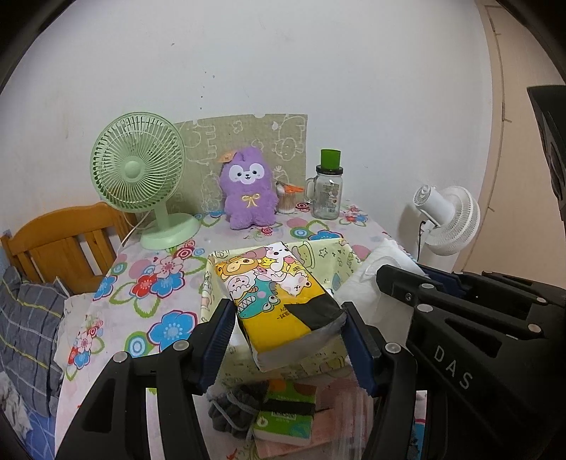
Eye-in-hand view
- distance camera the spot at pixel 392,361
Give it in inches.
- about 2.5in
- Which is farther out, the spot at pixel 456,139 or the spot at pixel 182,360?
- the spot at pixel 456,139
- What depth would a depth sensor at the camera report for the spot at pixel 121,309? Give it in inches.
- about 11.8in
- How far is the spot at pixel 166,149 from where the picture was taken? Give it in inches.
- about 13.4in
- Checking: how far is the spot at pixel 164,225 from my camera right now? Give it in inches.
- about 19.5in
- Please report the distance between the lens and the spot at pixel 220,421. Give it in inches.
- about 6.2in
